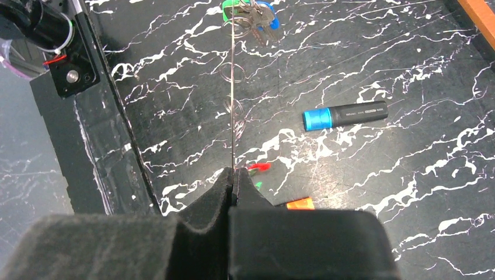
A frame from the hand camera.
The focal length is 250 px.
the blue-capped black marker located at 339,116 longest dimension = 11 centimetres.
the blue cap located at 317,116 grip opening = 3 centimetres.
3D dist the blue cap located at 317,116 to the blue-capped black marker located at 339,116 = 3 centimetres.
